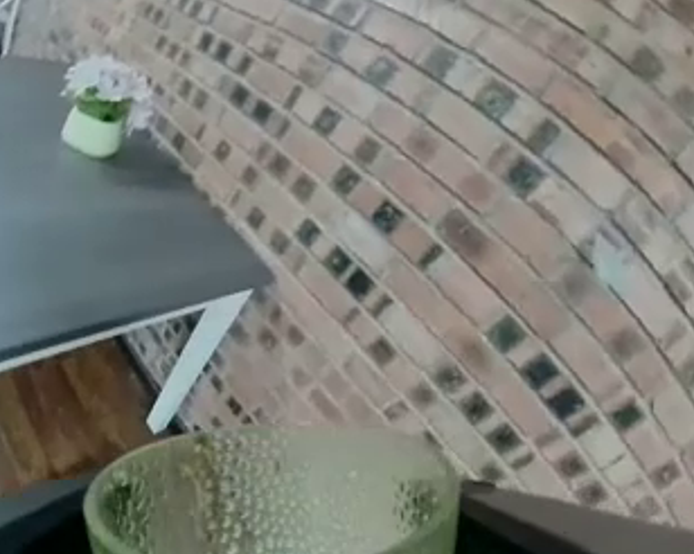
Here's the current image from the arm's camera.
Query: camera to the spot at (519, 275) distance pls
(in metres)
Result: Around 0.491 metres.
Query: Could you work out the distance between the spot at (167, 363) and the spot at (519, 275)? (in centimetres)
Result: 96.4 centimetres or so.
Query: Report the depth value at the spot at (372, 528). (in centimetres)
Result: Somewhere near 9.4 centimetres.
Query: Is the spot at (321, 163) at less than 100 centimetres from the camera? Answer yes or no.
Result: Yes.
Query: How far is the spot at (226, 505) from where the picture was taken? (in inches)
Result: That's 3.6 inches.
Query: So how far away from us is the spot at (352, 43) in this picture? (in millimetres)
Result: 540 millimetres from the camera.
